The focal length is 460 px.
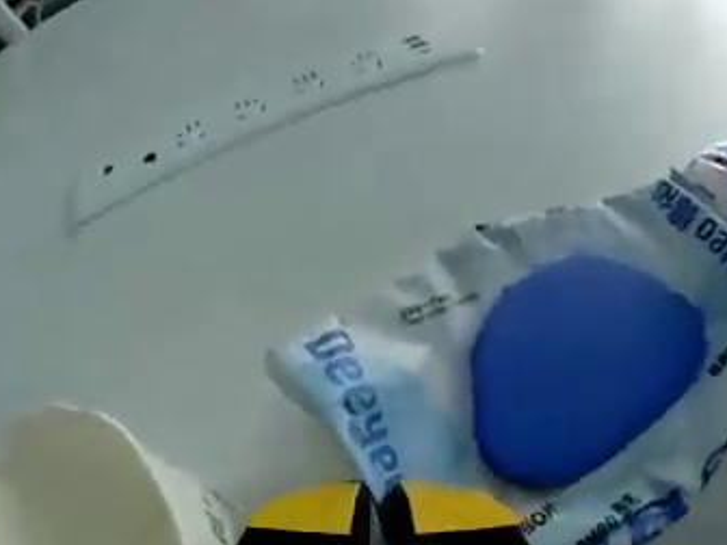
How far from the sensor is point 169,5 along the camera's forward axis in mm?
441

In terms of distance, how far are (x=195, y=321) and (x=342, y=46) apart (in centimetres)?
22.2

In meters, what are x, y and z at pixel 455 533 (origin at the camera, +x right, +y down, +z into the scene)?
(0.018, 0.053, 0.082)

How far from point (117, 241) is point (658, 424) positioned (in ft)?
0.959

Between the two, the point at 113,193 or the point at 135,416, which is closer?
the point at 135,416

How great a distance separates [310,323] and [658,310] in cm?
14.8

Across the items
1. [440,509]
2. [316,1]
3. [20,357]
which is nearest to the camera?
[440,509]

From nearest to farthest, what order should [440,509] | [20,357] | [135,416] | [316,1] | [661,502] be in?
[440,509]
[661,502]
[135,416]
[20,357]
[316,1]

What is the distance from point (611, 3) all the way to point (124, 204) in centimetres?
41.0

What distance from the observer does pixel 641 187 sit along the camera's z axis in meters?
0.203

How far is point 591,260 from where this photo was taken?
17.3 cm

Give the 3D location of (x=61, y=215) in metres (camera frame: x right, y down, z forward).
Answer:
(-0.219, -0.040, 0.278)

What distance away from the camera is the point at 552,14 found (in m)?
0.297

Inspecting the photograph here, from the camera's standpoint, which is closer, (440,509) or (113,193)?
(440,509)

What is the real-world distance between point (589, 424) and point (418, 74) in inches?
9.07

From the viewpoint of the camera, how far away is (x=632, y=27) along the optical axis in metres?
0.279

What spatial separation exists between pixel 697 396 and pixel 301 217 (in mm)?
201

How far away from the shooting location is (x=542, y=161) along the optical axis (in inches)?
8.76

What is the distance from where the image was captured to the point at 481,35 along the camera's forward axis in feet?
0.955

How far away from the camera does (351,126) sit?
10.23 inches

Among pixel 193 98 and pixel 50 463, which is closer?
pixel 50 463

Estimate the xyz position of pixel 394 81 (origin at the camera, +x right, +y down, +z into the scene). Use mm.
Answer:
(18, -122, 276)

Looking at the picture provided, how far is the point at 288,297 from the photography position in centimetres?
20.8
